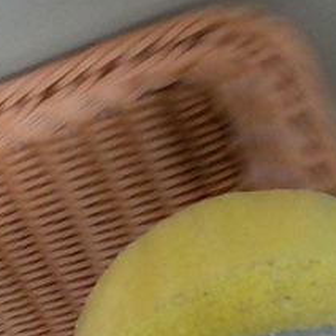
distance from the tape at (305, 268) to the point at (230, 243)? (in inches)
0.7 in
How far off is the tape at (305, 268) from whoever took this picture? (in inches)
4.6 in
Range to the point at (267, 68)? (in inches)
9.6 in
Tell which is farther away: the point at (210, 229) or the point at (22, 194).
the point at (22, 194)
